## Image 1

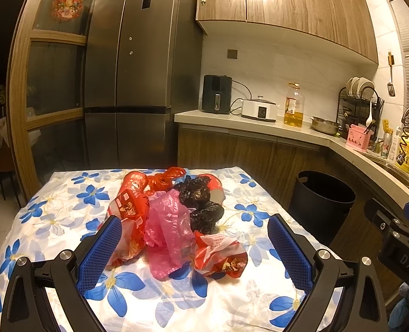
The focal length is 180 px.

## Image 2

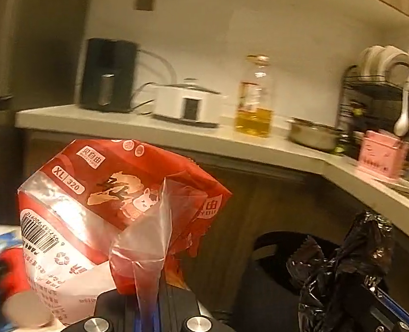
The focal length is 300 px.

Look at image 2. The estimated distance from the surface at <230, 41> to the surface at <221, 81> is 20.4 centimeters.
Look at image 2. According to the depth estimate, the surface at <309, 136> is 124.6 centimeters from the camera.
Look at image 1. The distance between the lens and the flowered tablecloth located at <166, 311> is 18.4 centimeters.
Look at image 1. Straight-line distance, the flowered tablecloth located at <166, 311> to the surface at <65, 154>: 137.3 centimeters.
